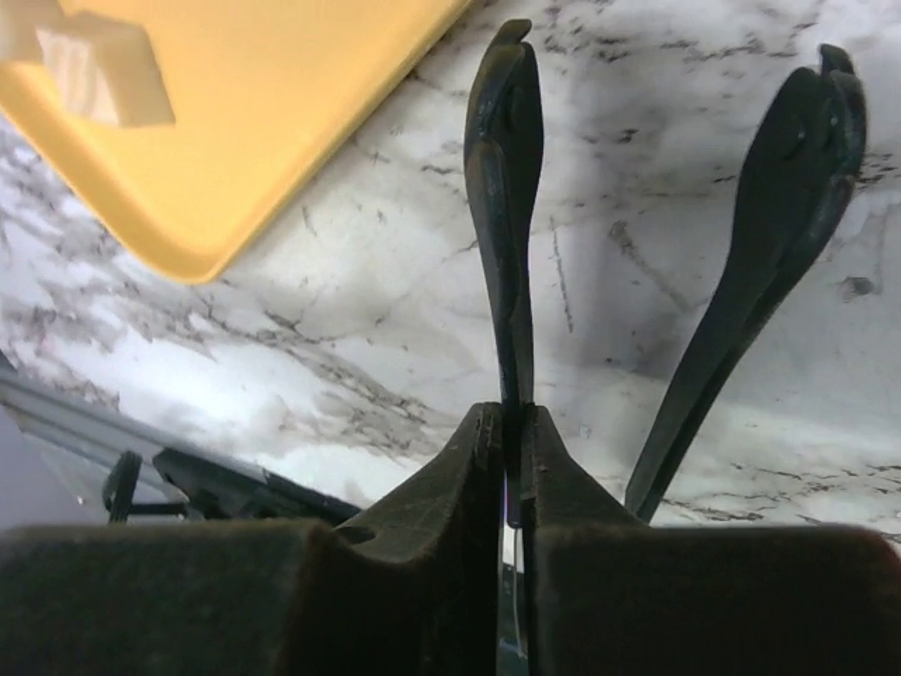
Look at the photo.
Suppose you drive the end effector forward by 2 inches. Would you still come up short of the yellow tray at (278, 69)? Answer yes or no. Yes
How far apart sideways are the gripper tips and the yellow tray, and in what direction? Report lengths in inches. 2.4 to the left
